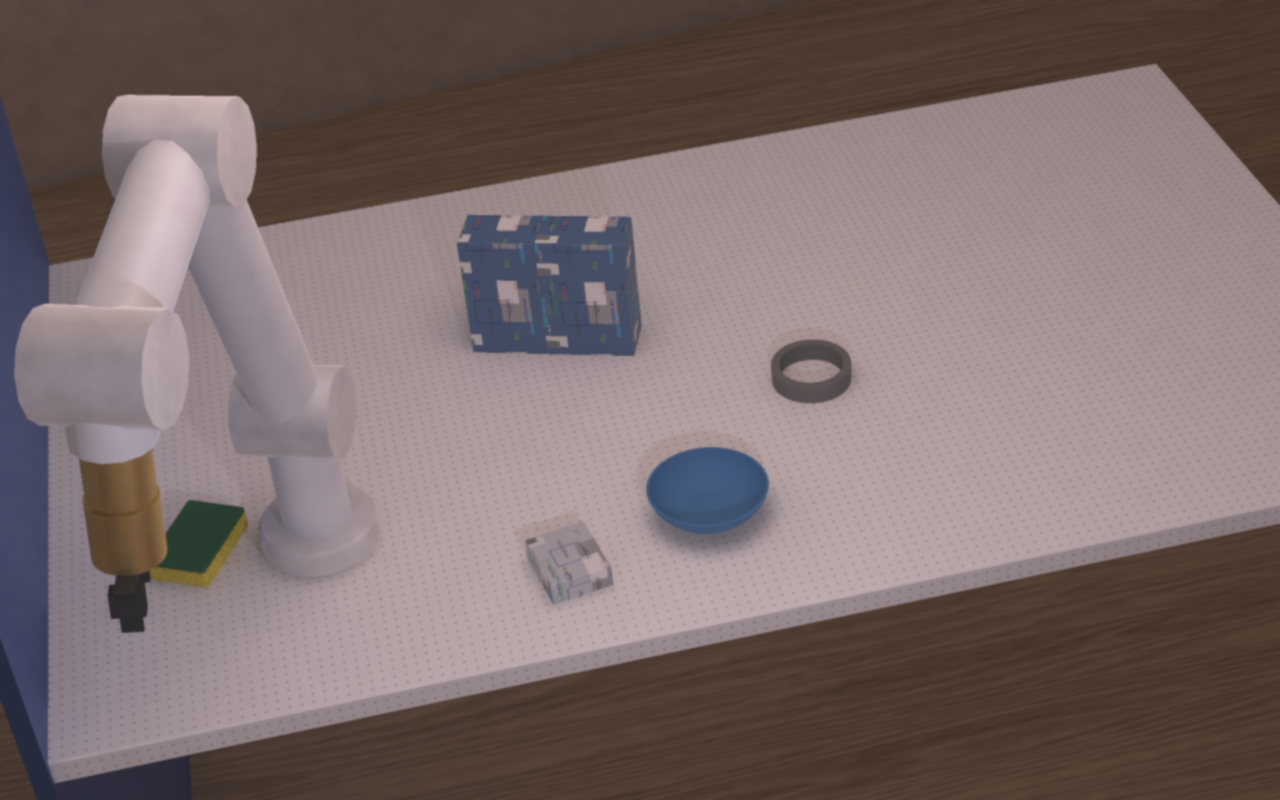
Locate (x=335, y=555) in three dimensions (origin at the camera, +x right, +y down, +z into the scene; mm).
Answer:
(-330, 168, 2327)

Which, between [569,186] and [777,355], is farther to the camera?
[569,186]

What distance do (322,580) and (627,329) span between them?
1.653 feet

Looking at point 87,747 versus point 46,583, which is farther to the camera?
point 46,583

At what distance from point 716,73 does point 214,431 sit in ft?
8.698

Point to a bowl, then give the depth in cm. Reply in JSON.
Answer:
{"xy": [707, 489], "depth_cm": 240.3}

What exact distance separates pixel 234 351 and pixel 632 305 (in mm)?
604

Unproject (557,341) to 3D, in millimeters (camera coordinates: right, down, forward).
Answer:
(-101, -71, 2621)

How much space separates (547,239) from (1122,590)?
4.688ft

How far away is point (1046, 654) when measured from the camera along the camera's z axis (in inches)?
135.00

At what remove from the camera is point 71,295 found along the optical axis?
2.822 meters

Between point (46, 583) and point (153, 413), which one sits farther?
point (46, 583)

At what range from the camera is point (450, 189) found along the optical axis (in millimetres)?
4685

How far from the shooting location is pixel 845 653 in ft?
11.371

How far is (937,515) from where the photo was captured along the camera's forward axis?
2345 millimetres

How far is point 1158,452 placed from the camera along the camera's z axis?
2400 millimetres

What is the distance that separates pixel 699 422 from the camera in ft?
8.224

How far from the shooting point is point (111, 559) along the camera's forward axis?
5.994ft
